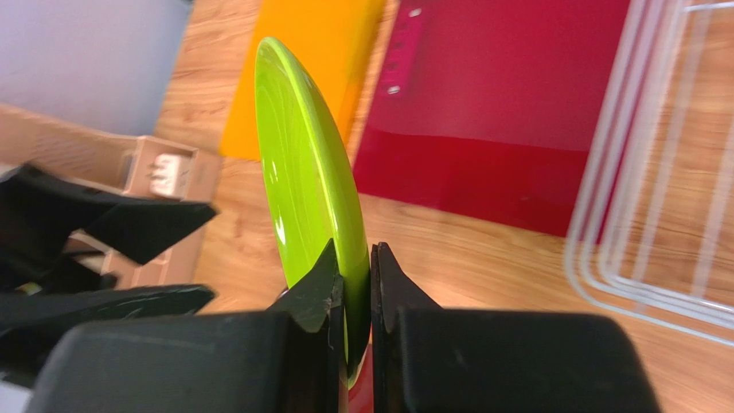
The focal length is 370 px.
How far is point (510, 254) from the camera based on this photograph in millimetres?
300

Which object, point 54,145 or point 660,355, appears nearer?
point 660,355

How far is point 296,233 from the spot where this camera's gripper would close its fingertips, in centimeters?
8.0

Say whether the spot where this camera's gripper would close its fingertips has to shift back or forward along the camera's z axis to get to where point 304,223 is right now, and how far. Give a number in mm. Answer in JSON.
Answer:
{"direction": "forward", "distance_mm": 59}

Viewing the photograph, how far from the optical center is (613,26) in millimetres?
285

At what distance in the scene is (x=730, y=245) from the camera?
228 mm

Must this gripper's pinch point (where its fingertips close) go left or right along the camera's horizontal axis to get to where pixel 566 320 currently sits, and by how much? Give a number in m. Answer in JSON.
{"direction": "right", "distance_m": 0.019}

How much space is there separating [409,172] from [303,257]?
0.179 metres

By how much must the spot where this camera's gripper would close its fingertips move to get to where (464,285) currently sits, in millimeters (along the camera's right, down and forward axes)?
(88, 51, 166)

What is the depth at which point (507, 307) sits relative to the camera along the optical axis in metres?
0.293

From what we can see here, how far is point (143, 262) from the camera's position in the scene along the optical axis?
0.279m

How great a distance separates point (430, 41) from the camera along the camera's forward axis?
0.372m

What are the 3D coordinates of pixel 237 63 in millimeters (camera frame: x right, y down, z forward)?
(-194, -221, 574)

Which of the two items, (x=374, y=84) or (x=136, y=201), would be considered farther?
(x=374, y=84)

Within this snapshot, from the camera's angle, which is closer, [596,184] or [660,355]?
[660,355]

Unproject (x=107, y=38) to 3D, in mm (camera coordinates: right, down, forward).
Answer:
(-460, -301, 661)

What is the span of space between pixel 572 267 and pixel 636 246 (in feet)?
0.141

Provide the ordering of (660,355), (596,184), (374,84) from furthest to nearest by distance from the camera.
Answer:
(374,84) > (596,184) > (660,355)

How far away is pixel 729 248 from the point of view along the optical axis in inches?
9.00

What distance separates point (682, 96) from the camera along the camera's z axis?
256 mm

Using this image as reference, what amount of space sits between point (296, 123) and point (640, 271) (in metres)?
0.248

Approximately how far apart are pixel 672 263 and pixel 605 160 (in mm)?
82

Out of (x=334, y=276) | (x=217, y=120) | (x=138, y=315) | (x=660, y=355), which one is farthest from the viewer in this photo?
(x=217, y=120)

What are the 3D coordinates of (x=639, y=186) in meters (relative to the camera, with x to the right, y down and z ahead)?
(0.196, -0.013, 0.259)

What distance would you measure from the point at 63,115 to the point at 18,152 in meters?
0.092

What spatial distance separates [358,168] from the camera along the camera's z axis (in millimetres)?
399

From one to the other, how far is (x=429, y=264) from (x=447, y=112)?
0.473ft
